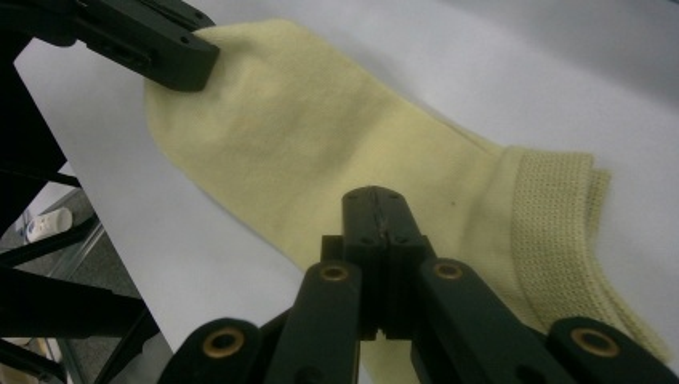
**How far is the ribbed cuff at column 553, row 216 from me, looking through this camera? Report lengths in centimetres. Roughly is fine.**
I'd say 10 cm.

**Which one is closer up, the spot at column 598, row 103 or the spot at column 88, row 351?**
Closer: the spot at column 598, row 103

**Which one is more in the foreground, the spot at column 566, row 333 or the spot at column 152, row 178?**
I'd say the spot at column 566, row 333.

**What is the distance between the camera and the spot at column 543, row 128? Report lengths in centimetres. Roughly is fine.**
Looks like 12 cm.

